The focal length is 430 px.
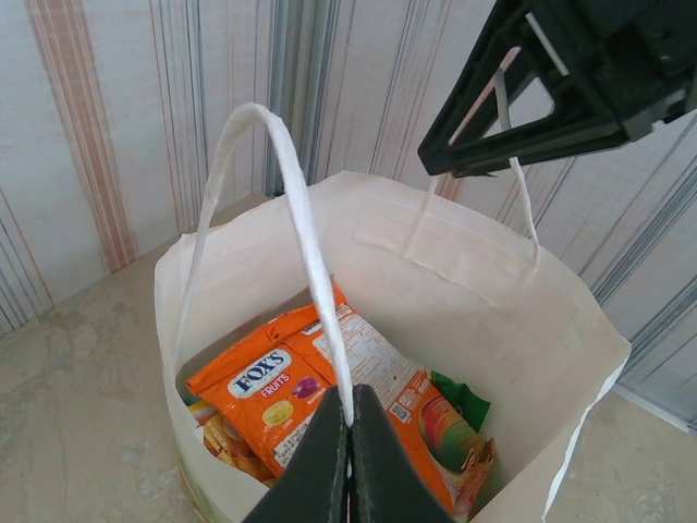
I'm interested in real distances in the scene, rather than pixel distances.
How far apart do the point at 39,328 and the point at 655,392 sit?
0.738 metres

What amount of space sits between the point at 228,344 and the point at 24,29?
0.950 ft

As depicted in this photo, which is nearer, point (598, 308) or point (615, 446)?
point (598, 308)

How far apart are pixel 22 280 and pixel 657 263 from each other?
674 millimetres

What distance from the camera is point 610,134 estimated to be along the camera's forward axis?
14.9cm

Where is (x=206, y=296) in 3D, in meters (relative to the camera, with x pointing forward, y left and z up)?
(0.236, 0.076, -0.021)

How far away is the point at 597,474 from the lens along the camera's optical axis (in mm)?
421

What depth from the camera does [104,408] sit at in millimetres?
389

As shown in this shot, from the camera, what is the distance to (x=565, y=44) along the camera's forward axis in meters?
0.139

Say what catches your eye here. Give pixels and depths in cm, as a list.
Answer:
- green packet (457, 401): 29.8 cm
- orange packet (294, 392): 23.9 cm

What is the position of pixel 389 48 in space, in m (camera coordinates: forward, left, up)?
(0.519, -0.056, 0.258)

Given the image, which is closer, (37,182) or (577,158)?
(37,182)

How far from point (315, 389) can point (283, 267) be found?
0.260 ft

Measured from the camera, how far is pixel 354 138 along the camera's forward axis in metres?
0.608

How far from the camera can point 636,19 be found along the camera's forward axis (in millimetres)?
124

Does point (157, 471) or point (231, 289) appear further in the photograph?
point (157, 471)

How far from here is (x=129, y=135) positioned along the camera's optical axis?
43.9cm

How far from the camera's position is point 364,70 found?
550 millimetres
